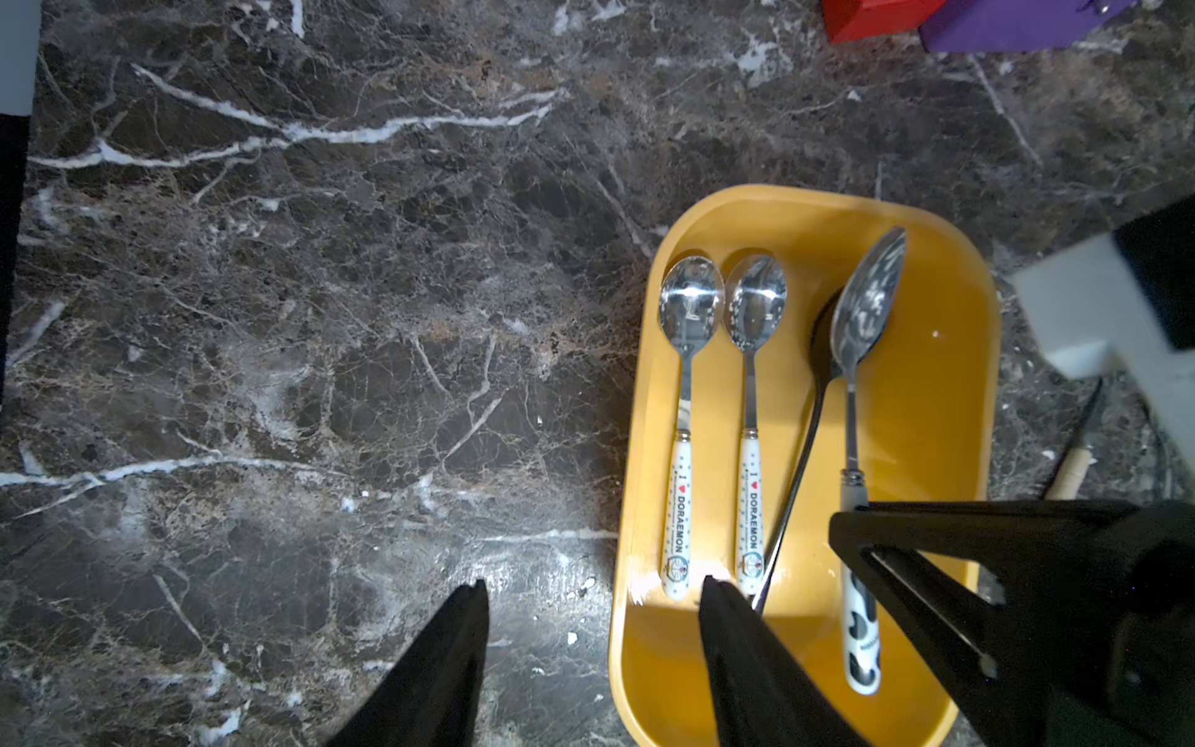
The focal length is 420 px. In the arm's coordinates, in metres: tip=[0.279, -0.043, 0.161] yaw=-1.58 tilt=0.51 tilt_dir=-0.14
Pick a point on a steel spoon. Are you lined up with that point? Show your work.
Steel spoon: pixel (867, 304)
Where the gripper would land: (570, 465)
Error right in the picture ≈ 0.136 m
Error up in the picture ≈ 0.078 m
Picture right, in the arm's axes = (cos(yaw), sin(yaw)) = (cos(-1.58), sin(-1.58)) = (-0.009, -1.000)
Picture up, in the arm's axes = (-sin(yaw), cos(yaw)) = (1.000, -0.009)
Move = error right * picture right + error up * picture up = 0.136 * (-0.009, -1.000) + 0.078 * (1.000, -0.009) = (0.077, -0.137) m
Goal = tip + move = (0.279, -0.043) + (0.077, -0.137) = (0.356, -0.180) m
Distance to move = sqrt(0.077^2 + (-0.137)^2) = 0.157 m
Lined up (within 0.02 m)? 0.157 >= 0.02, so no
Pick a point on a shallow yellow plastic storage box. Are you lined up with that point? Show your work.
Shallow yellow plastic storage box: pixel (957, 400)
Where the gripper would land: (570, 465)
Error right in the picture ≈ 0.186 m
Error up in the picture ≈ 0.037 m
Picture right, in the arm's axes = (cos(yaw), sin(yaw)) = (cos(-1.58), sin(-1.58)) = (-0.009, -1.000)
Picture up, in the arm's axes = (-sin(yaw), cos(yaw)) = (1.000, -0.009)
Move = error right * picture right + error up * picture up = 0.186 * (-0.009, -1.000) + 0.037 * (1.000, -0.009) = (0.035, -0.186) m
Goal = tip + move = (0.279, -0.043) + (0.035, -0.186) = (0.314, -0.229) m
Distance to move = sqrt(0.035^2 + (-0.186)^2) = 0.189 m
Lined up (within 0.02 m)? 0.189 >= 0.02, so no
